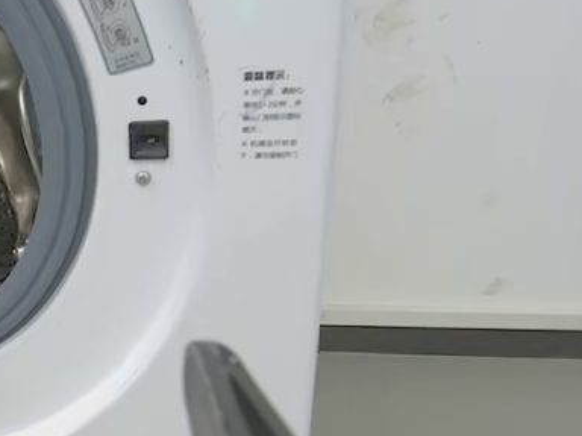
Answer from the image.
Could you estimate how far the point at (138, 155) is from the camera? About 17.4in
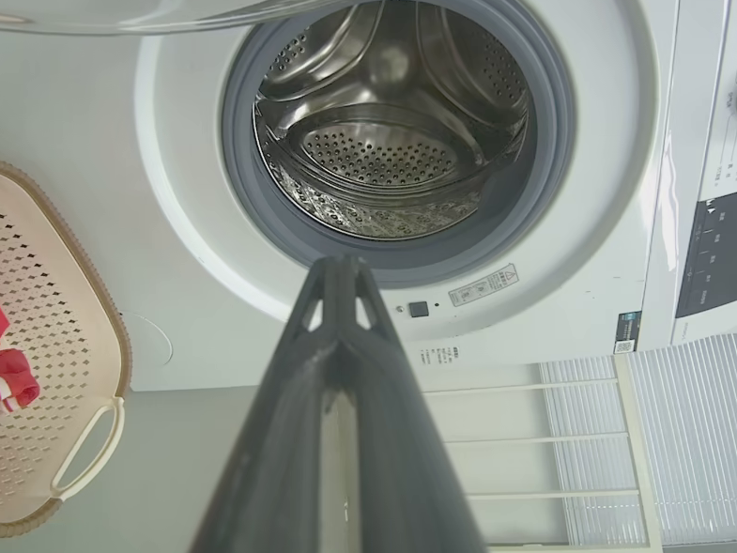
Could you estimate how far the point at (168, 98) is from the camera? About 17.2in
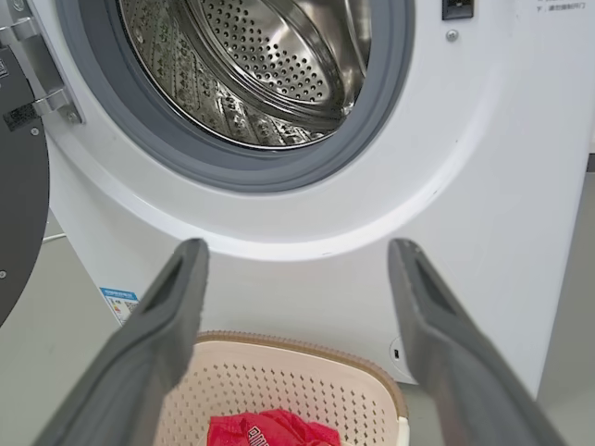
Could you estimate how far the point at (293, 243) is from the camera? About 20.7in
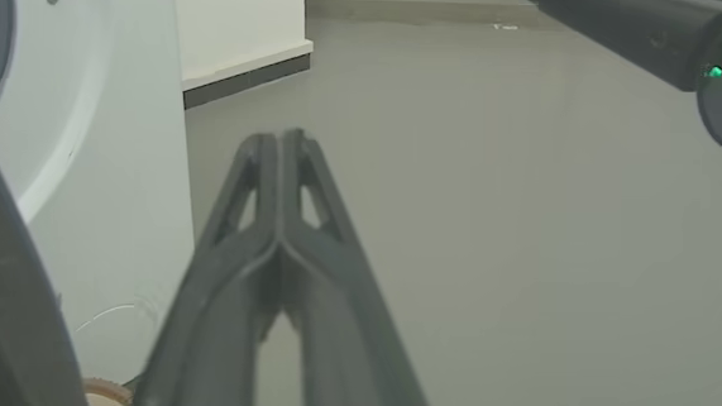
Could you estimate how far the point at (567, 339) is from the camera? About 33.0in
